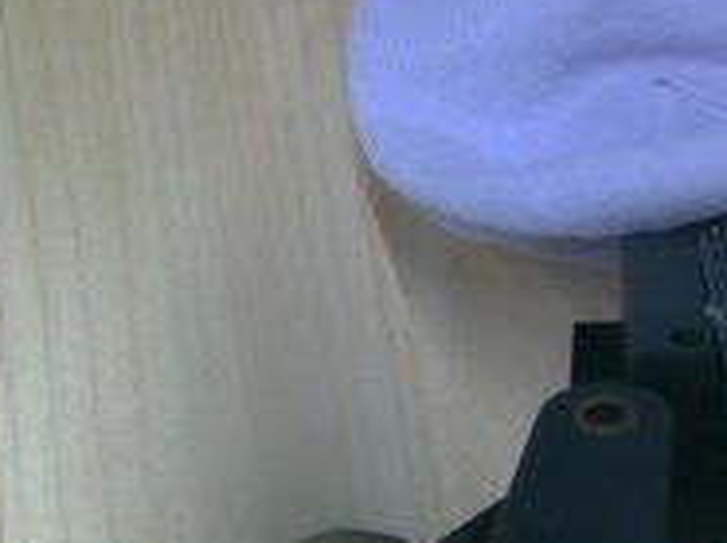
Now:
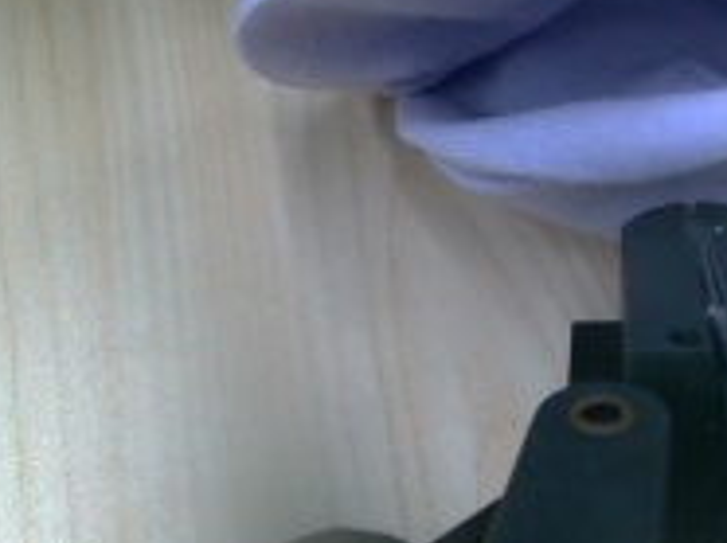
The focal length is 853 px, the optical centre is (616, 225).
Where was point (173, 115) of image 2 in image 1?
[179, 6]
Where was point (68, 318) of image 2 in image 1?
[86, 179]
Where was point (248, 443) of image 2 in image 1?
[252, 277]
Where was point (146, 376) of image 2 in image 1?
[159, 225]
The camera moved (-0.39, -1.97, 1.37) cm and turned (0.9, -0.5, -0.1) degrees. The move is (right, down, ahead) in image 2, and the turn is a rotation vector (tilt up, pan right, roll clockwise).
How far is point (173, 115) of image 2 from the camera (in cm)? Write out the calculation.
Match in image 1: (179, 6)
Lens distortion: small
Without the rotation = (179, 6) rotated by (-0.9, 0.5, 0.1) degrees = (190, 20)
Shift in y = 20 - 115 = -95 px
Pixels from centre = 20 - 225 = -205 px
Depth = (focal length * move down - pixels from centre * move ahead) / shift = (853 * (-1.97) - (-205) * 1.37) / (-95) = (-1680.41 - (-280.85)) / (-95) = -1399.56 / (-95) = 14.7 cm
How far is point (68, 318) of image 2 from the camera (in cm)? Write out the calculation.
Match in image 1: (86, 179)
Lens distortion: small
Without the rotation = (86, 179) rotated by (-0.9, 0.5, 0.1) degrees = (97, 192)
Shift in y = 192 - 318 = -126 px
Pixels from centre = 192 - 225 = -33 px
Depth = (focal length * move down - pixels from centre * move ahead) / shift = (853 * (-1.97) - (-33) * 1.37) / (-126) = (-1680.41 - (-45.21)) / (-126) = -1635.2 / (-126) = 13.0 cm
